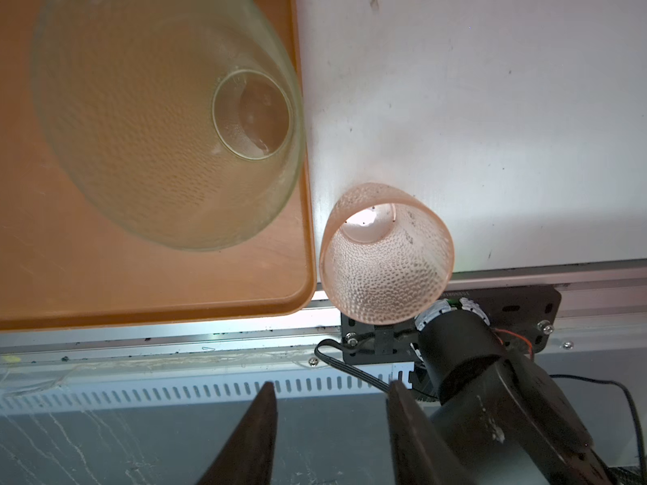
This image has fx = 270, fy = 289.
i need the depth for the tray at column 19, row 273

24 cm

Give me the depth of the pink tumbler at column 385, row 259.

21 cm

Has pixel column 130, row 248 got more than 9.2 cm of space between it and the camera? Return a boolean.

True

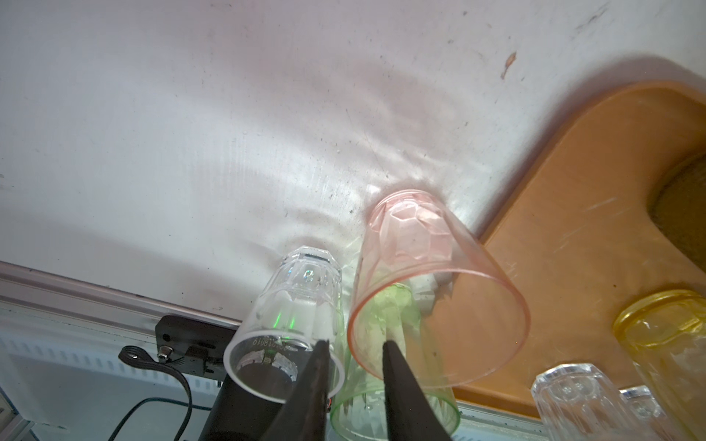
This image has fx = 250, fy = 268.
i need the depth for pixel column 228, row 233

18 cm

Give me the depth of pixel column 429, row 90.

13 cm

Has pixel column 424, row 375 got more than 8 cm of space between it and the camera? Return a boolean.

True

